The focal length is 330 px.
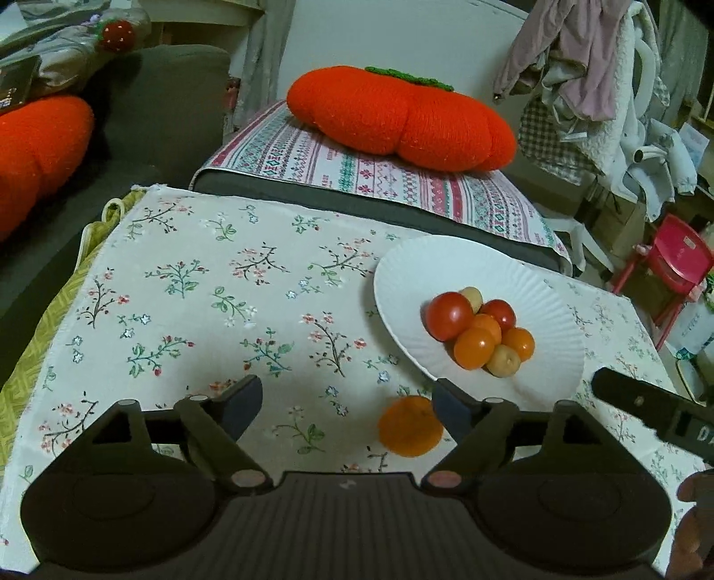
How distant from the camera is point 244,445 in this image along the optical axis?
7.34 inches

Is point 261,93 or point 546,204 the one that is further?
point 546,204

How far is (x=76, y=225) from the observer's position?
24.4cm

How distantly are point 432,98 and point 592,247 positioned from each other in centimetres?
130.3

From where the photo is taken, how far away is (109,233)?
0.264 metres

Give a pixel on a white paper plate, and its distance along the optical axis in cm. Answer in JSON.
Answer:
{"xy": [469, 267], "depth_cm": 33.6}

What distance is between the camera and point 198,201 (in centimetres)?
31.5

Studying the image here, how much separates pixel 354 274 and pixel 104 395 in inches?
9.69

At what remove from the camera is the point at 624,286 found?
118.0 centimetres

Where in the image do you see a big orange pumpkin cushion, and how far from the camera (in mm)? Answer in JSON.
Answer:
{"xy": [396, 113], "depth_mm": 355}

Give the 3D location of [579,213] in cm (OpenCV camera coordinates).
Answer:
(105.9, -41.9, 120.3)

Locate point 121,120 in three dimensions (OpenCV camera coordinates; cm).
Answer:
(-31.5, -25.9, 33.2)

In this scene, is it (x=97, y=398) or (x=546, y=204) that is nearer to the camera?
(x=97, y=398)

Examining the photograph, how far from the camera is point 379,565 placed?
3.9 centimetres

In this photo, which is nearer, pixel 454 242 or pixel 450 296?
pixel 450 296

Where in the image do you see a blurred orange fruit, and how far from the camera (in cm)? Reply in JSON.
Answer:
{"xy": [410, 425], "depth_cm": 18.9}

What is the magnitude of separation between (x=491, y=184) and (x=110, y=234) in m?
0.516

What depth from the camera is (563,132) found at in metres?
0.783

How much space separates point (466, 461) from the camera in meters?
0.066

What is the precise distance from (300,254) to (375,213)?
0.122 meters
